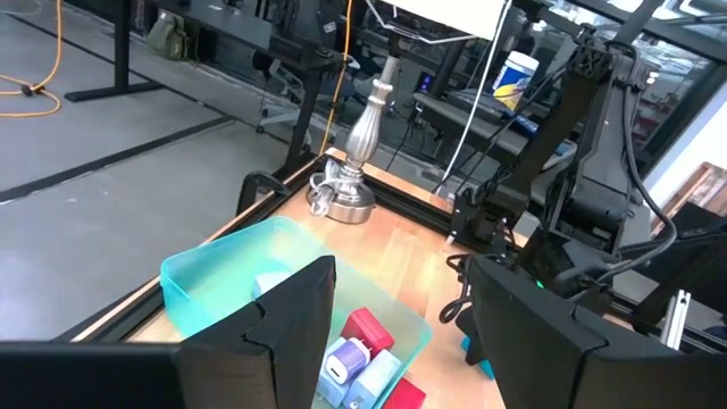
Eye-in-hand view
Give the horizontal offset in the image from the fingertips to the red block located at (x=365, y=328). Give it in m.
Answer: My estimate is 0.013 m to the left.
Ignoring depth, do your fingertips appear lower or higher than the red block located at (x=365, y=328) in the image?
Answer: In the image, the fingertips appear higher than the red block located at (x=365, y=328).
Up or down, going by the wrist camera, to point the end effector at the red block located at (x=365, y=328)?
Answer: Go down to aim at the red block located at (x=365, y=328).
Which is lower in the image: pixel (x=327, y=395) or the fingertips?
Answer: Pixel (x=327, y=395) is lower in the image.
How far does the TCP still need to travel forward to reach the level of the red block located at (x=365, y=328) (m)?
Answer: I'd say 0.244 m.
